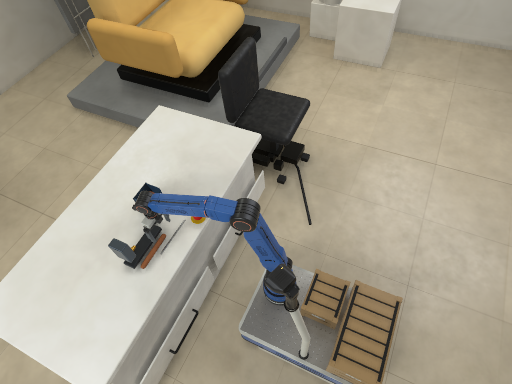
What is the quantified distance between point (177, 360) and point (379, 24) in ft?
11.63

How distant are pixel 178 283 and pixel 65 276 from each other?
0.59 meters

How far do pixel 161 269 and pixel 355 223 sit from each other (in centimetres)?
161.2

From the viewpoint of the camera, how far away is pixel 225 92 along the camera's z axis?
2469mm

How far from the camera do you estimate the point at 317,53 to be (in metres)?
4.12

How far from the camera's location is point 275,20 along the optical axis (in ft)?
14.06

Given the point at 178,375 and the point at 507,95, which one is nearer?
the point at 178,375

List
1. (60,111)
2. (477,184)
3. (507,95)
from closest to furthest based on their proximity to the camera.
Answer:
(477,184)
(507,95)
(60,111)

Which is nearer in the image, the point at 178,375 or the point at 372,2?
the point at 178,375

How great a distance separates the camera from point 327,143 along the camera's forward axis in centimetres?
327.8

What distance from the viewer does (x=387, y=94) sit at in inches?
142.13

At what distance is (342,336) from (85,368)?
1.27 metres

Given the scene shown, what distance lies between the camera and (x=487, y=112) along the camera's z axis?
3.35 metres

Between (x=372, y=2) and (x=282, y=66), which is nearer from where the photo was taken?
(x=372, y=2)

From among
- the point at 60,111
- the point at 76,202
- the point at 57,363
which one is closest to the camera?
the point at 57,363

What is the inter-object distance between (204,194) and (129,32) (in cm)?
185.8

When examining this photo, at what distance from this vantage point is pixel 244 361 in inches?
88.17

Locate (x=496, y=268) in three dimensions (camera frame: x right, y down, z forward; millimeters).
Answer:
(1717, 546, 2464)

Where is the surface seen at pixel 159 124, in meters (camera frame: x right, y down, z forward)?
(-0.687, -0.480, 2.455)

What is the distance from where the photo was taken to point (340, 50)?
3.91 metres

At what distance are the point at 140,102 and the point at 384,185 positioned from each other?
2.53 metres

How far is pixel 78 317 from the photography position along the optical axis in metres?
1.69

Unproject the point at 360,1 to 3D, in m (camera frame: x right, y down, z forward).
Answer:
(1.072, -1.955, 3.540)
